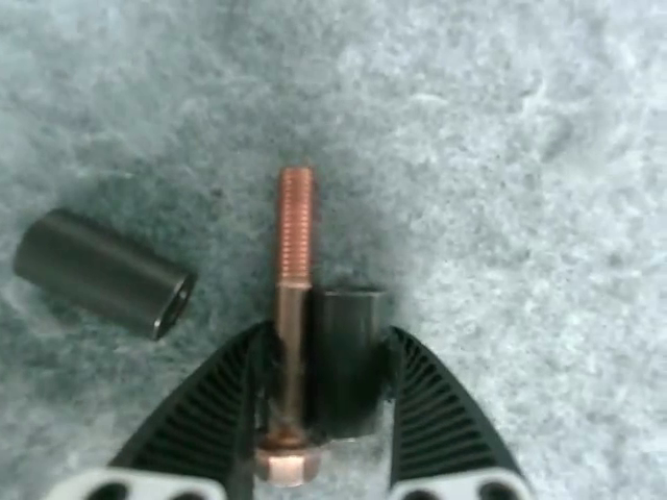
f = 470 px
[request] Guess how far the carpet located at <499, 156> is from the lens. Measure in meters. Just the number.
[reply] 0.127
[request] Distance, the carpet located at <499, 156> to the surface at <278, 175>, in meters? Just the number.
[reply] 0.059
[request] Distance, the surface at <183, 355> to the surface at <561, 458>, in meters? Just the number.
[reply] 0.103
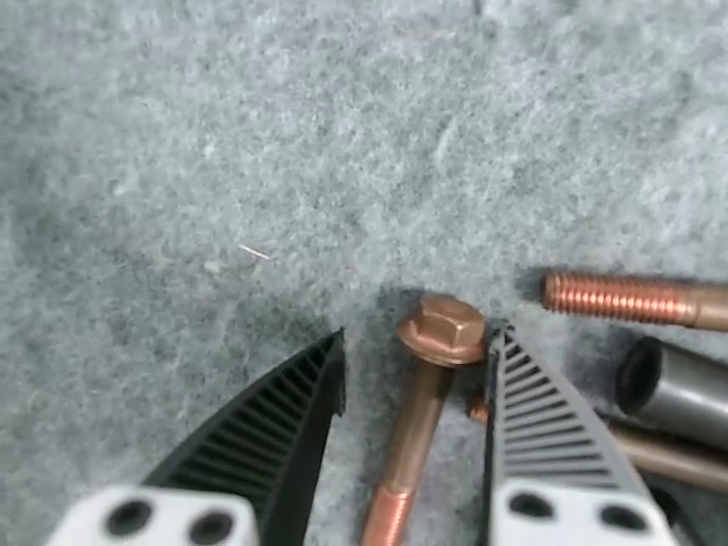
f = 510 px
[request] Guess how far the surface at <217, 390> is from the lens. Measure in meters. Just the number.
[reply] 0.129
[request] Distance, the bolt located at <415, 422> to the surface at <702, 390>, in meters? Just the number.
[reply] 0.061
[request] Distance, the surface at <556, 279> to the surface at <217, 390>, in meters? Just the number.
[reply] 0.085
